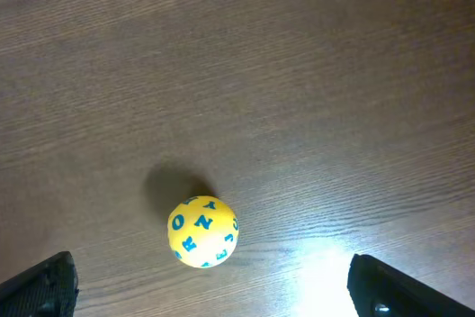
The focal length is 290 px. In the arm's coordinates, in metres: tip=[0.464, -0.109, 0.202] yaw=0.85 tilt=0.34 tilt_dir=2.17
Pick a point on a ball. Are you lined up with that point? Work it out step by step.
Ball: at (203, 223)
Going straight down, the gripper lands at: (199, 174)
Offset right in the image ≈ 0.001 m
Offset up in the image ≈ -0.033 m
Image right, in the arm's axes = (cos(yaw), sin(yaw)) = (cos(0.85), sin(0.85)) = (0.660, 0.751)
Image up, in the arm's axes = (-sin(yaw), cos(yaw)) = (-0.751, 0.660)
Move = offset right · image right + offset up · image up = 0.001 · (0.660, 0.751) + (-0.033) · (-0.751, 0.660) = (0.025, -0.021) m
Target = tip + move = (0.464, -0.109) + (0.025, -0.021) = (0.489, -0.130) m
Length of the move = √(0.025² + (-0.021)²) = 0.033 m
Lined up (within 0.02 m)? 0.033 ≥ 0.02, so no
